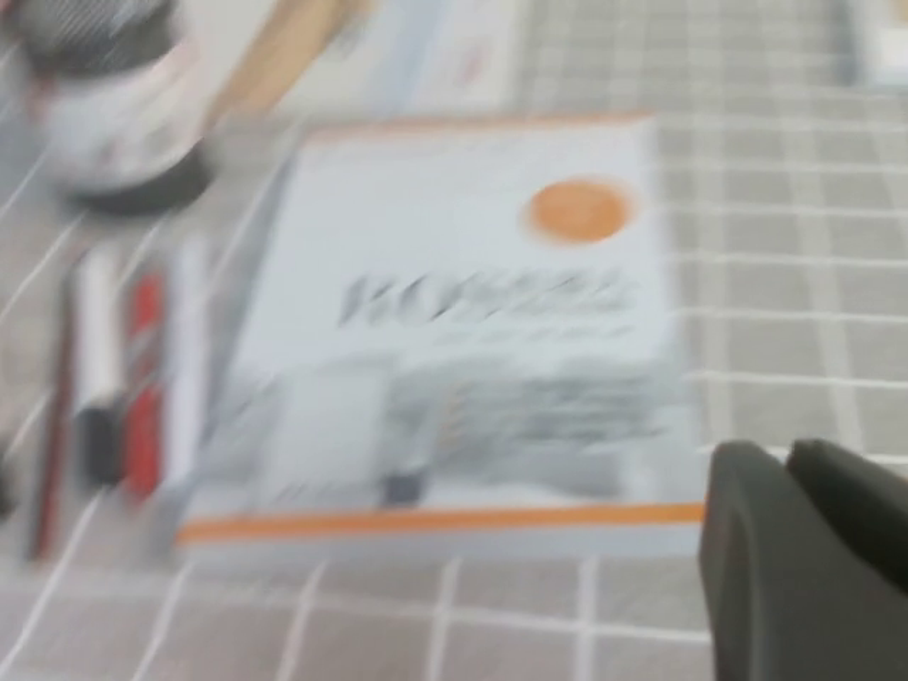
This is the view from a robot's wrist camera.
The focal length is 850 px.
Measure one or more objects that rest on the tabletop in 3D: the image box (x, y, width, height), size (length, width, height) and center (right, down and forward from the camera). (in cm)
1. white paper booklet: [177, 116, 528, 446]; [26.5, 18.8, 1.8]; [0.2, -1.9, 39.0] cm

